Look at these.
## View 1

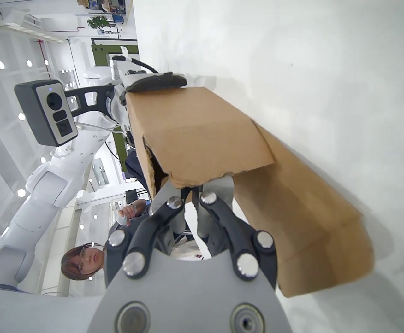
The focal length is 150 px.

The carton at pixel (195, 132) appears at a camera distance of 9.4 centimeters.
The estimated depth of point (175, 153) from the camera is 8.4 centimeters.
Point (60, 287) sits 300.0 centimeters from the camera.
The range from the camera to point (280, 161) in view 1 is 8.9 centimeters.
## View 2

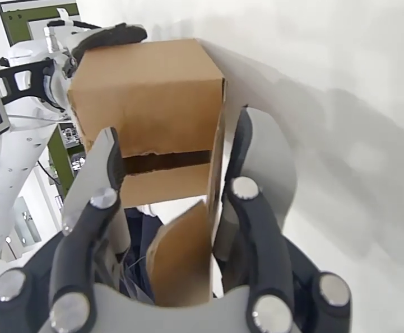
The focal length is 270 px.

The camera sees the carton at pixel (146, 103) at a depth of 13.5 centimeters.
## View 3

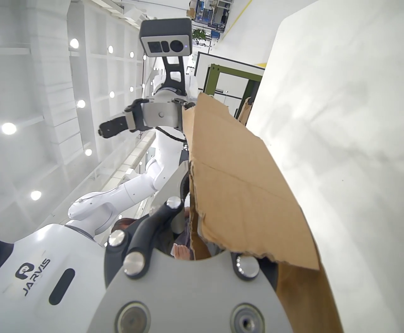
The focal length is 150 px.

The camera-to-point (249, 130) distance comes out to 55.7 centimeters.
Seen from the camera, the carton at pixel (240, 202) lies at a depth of 7.4 centimeters.
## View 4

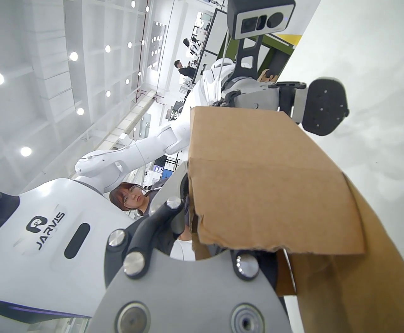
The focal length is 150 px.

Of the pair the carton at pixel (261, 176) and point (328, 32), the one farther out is point (328, 32).
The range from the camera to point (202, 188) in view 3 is 7.2 centimeters.
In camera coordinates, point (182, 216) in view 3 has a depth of 8.5 centimeters.
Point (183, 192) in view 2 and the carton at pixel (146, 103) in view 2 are 6.4 centimeters apart.
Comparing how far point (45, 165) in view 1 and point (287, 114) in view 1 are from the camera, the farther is point (45, 165) in view 1.
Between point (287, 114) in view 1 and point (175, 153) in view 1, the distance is 6.6 centimeters.
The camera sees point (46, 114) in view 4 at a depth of 358.8 centimeters.
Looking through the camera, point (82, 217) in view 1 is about 496.4 centimeters away.
